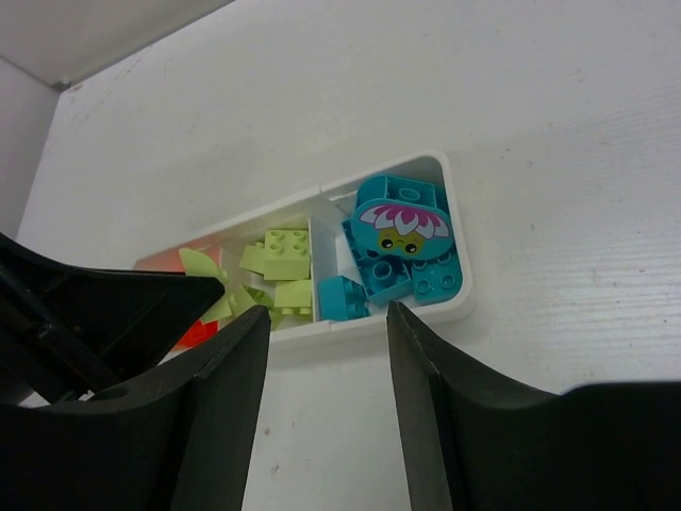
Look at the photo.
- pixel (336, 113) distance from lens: 14.9 in
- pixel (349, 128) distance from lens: 14.4 in
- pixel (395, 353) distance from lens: 4.9 in
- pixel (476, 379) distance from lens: 3.2 in
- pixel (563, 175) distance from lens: 10.5 in
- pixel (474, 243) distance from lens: 11.1 in
